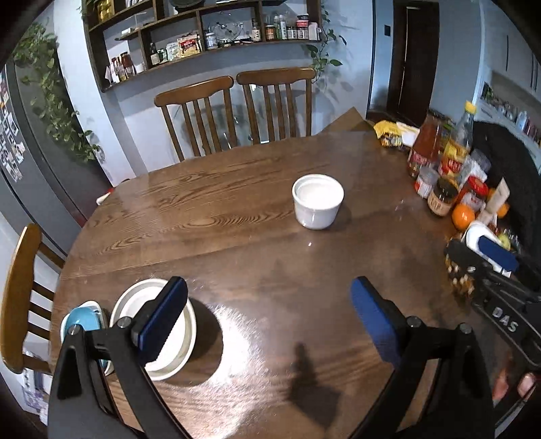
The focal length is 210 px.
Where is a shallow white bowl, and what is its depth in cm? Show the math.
Location: (318, 196)
Edge pixels: (318, 174), (318, 229)
Apparent span = 229 − 174 = 55 px
Physical span ≈ 9.7 cm
Distance = focal length × physical span ÷ apparent span = 210 × 9.7 ÷ 55 = 37.0 cm
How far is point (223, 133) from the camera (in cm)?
120.4
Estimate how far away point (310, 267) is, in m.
0.306
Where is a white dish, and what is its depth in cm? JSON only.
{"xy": [166, 359], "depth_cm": 21.4}
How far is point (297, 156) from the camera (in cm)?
50.5
